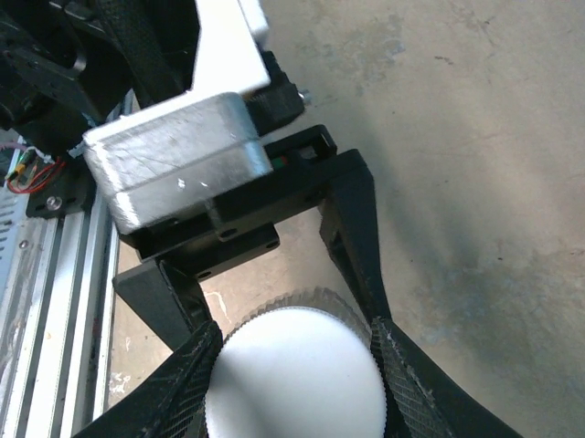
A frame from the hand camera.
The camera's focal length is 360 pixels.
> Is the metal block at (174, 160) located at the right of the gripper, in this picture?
No.
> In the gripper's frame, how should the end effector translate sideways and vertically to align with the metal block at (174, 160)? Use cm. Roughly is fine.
Left by 3 cm, then up by 5 cm.
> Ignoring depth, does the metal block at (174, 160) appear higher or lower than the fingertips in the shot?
Higher.
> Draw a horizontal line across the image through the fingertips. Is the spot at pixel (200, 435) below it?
Yes.
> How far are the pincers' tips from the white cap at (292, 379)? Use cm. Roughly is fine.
2 cm.
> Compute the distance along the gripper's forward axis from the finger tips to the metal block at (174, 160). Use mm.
12 mm.
